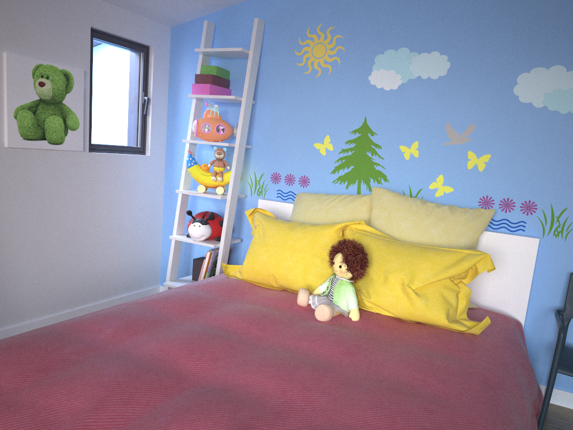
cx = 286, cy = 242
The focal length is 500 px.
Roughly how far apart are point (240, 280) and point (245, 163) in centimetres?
100

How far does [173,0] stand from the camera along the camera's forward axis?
287 centimetres

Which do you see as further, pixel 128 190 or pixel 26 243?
pixel 128 190

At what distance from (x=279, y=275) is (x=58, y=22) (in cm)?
175

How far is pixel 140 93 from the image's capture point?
126 inches

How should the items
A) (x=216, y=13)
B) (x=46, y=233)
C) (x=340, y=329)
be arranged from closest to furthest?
(x=340, y=329) → (x=46, y=233) → (x=216, y=13)

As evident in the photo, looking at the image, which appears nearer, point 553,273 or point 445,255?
point 445,255

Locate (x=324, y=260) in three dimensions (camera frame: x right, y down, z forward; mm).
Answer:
(170, 83, 2236)

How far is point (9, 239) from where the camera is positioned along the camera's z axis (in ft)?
8.26

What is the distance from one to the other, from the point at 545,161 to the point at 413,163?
24.5 inches

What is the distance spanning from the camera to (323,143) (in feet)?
9.41

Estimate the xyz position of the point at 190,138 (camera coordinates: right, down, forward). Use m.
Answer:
(-0.59, -0.64, 3.07)

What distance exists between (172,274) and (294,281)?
117 cm

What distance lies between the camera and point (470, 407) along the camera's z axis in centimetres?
141

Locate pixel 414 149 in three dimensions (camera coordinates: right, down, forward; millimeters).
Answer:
(678, -493, 2627)

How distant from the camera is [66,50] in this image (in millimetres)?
2628

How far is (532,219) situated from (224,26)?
2120 mm

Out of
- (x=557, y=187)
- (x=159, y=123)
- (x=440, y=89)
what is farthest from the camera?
(x=159, y=123)

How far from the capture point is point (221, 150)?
9.69 ft

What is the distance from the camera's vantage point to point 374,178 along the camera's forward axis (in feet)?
9.01

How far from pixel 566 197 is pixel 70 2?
2679 millimetres

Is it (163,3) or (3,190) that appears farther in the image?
(163,3)

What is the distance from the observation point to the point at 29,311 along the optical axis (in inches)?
106
